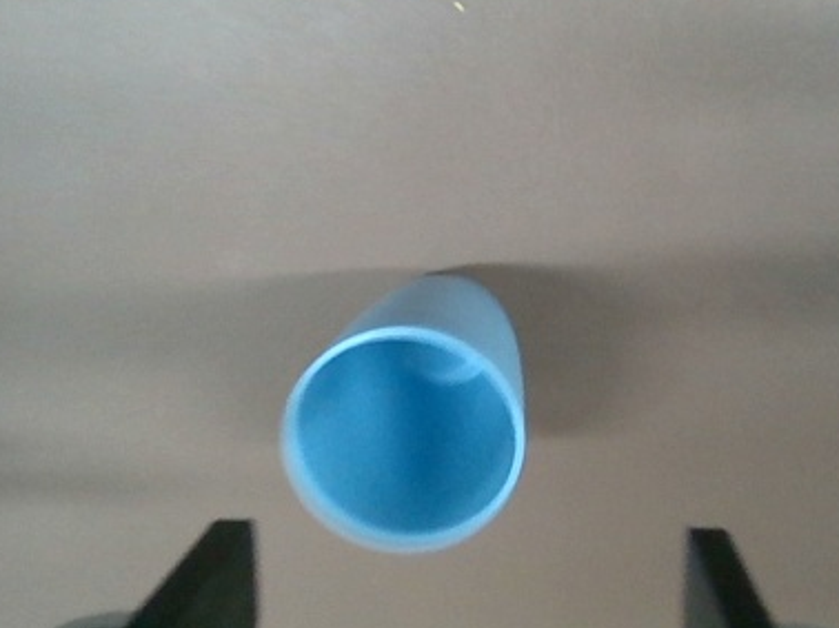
Operator: How far across, left or right, is the cup from the jaws?
Options: 1.5 inches to the left | 1.5 inches to the right
Robot: 1.5 inches to the left
Operator: What is the forward (approach-axis) distance from the jaw tips to the cup?
Options: 7.4 inches | 15.7 inches
Robot: 7.4 inches
